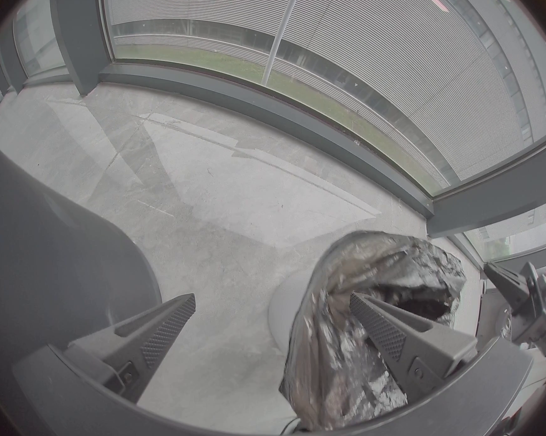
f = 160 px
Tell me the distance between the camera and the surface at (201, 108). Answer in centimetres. 33.2cm
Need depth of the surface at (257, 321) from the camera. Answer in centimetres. 27.4cm
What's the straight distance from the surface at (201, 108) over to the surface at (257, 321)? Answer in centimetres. 49.2cm
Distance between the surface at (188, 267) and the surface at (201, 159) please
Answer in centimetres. 21.4cm
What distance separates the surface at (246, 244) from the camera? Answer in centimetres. 30.4cm
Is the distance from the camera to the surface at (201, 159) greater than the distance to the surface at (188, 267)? yep
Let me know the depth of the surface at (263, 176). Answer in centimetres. 34.1cm
